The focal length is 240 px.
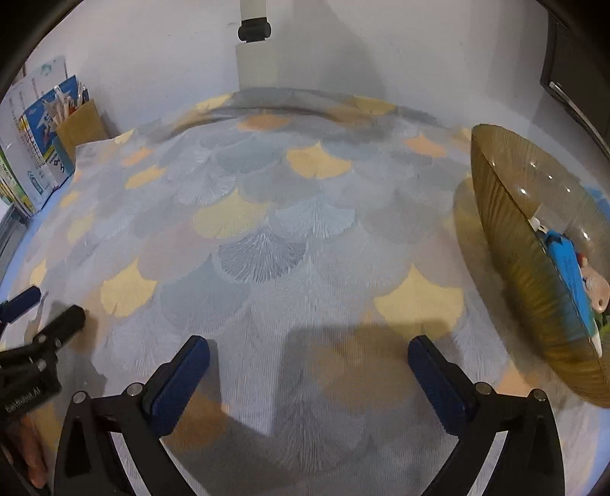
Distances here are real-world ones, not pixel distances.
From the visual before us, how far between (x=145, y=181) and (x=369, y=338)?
25.1 cm

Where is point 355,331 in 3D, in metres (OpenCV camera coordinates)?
(0.024, 0.032, 0.114)

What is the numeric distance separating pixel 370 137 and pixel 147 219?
0.764 feet

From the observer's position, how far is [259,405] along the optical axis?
9.4 centimetres

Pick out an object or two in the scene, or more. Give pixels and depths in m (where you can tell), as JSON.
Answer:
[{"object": "amber bowl", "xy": [534, 301]}, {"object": "patterned cloth", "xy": [267, 229], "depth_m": 0.151}]

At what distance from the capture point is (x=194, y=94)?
0.857ft

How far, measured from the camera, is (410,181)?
7.14 inches

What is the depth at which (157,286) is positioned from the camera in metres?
0.128

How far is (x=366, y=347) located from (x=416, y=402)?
0.129 feet

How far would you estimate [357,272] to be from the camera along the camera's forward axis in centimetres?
13.3

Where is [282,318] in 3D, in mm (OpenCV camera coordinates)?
(-13, 26, 118)

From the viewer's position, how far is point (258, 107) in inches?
8.29

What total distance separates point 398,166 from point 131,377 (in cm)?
26.2

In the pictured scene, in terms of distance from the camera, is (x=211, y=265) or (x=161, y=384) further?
(x=211, y=265)

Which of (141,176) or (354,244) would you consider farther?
(141,176)

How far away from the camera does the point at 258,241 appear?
146 millimetres

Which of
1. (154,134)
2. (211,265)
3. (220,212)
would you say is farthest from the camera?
(154,134)

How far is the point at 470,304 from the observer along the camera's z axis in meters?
0.119
